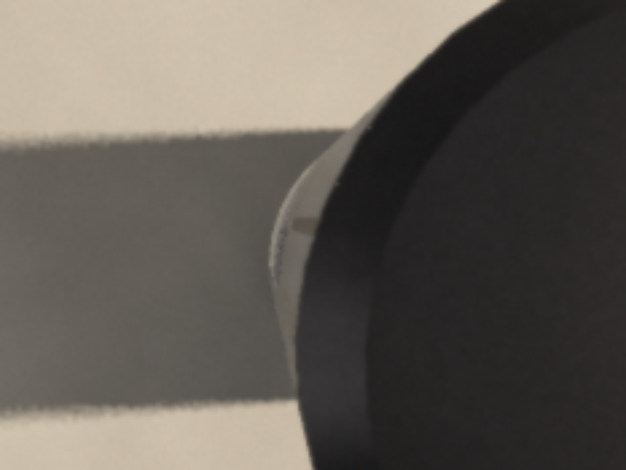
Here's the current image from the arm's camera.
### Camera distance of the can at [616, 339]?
~0.062 metres.

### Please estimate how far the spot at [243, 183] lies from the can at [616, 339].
~0.137 metres.

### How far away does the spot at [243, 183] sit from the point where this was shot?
~0.194 metres.

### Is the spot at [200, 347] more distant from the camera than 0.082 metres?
Yes.

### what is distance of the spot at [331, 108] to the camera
~0.194 metres.

